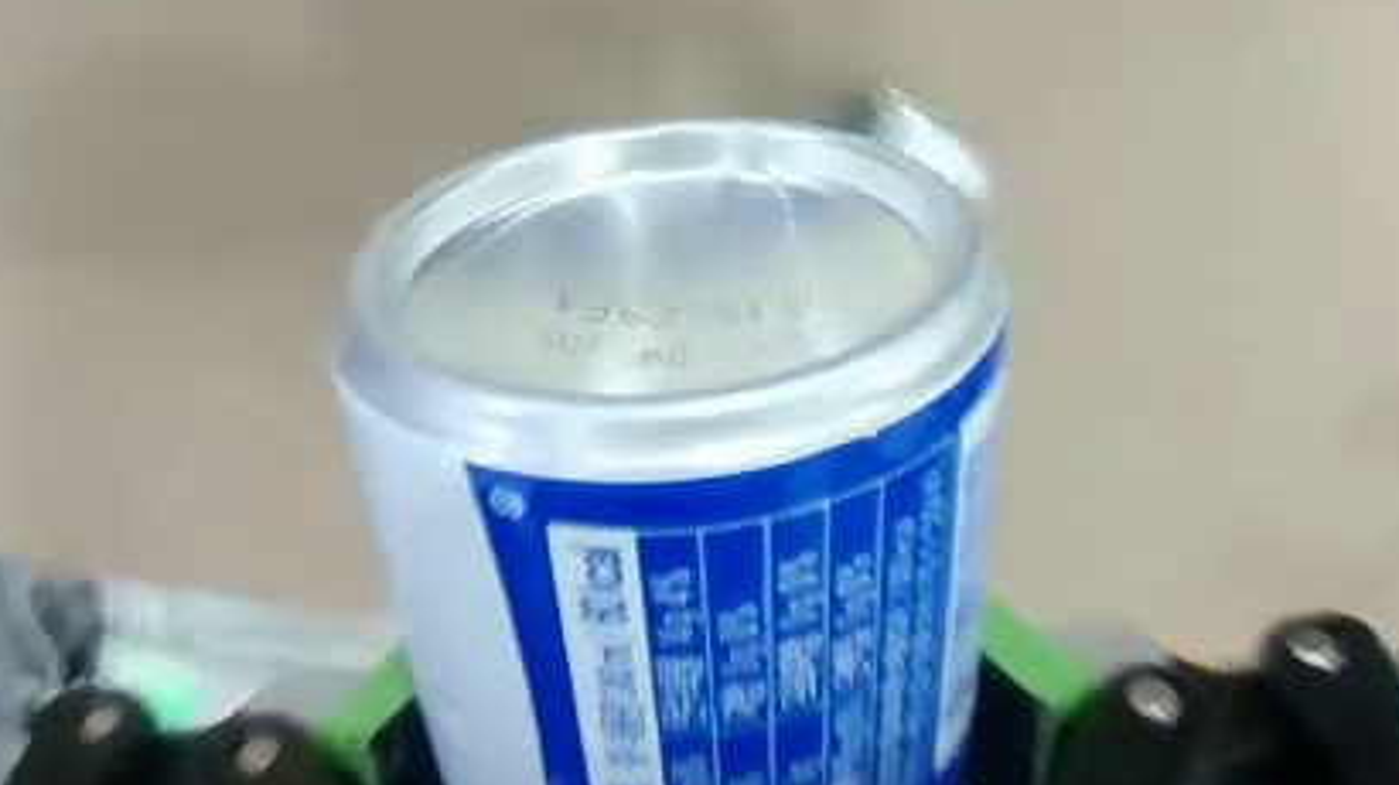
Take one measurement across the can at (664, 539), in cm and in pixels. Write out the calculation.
Actual size: about 4.7 cm
Edge pixels: (380, 539), (984, 539)
Size in pixels = 984 - 380 = 604 px
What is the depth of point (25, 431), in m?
0.502
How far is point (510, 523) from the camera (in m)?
0.082
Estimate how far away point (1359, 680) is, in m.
0.093
